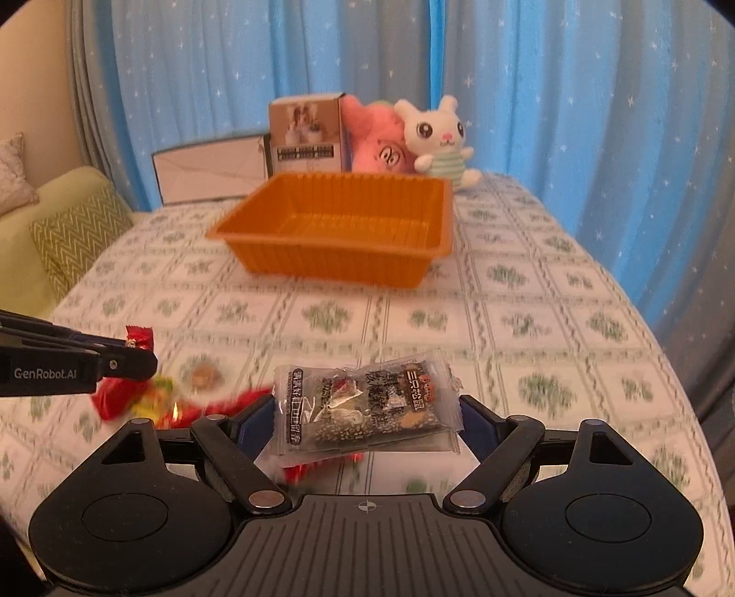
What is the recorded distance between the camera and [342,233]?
0.474 metres

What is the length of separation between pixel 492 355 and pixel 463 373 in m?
0.037

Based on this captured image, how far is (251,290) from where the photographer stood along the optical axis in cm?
38.6

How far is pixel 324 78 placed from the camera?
0.746 m

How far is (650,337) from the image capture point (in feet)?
0.962

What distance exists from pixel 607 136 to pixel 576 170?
13.4cm

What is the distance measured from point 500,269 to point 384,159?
1.049 feet

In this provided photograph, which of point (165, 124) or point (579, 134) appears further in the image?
point (165, 124)

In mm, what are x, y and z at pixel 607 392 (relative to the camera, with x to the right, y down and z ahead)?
(216, 67, 248)

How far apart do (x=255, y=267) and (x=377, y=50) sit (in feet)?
2.147

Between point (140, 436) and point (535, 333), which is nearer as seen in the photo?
point (140, 436)

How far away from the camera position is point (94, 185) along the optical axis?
1007 millimetres

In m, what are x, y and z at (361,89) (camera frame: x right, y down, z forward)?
(-0.012, -0.584, 0.740)

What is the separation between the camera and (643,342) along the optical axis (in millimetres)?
288

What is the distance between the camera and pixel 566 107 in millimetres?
605

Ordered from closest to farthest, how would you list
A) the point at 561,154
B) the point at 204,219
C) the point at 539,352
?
the point at 539,352 → the point at 204,219 → the point at 561,154

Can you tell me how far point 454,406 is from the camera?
0.417 ft

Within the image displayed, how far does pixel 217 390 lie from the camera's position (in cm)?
27.3

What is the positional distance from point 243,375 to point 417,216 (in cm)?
33.5

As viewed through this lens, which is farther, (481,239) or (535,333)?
(481,239)

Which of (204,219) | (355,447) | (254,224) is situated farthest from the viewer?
(204,219)

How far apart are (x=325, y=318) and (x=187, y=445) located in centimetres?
26.5

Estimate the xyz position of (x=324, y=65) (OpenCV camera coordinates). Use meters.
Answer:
(-0.110, -0.661, 0.720)
